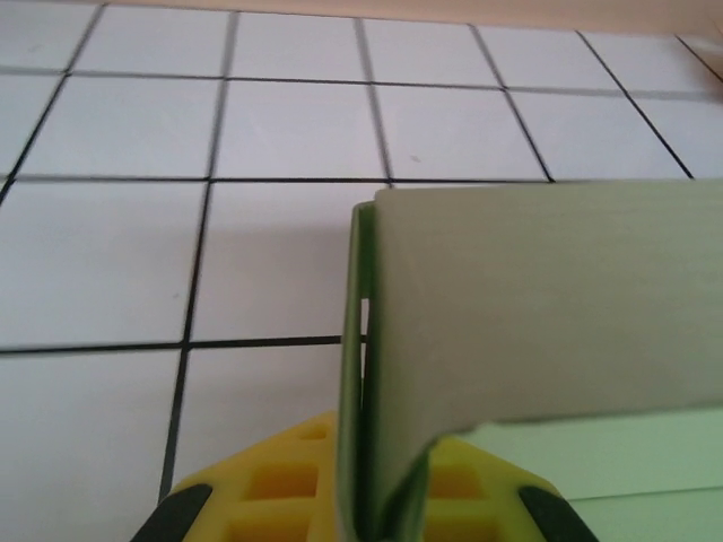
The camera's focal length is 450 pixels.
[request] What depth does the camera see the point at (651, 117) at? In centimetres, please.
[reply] 32.3 centimetres
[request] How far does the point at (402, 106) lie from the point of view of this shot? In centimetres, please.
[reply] 30.1 centimetres
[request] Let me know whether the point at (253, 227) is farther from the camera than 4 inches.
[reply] yes
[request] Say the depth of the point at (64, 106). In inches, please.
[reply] 10.5 inches
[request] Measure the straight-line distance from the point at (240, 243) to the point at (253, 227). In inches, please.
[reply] 0.5 inches
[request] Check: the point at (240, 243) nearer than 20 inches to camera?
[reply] yes
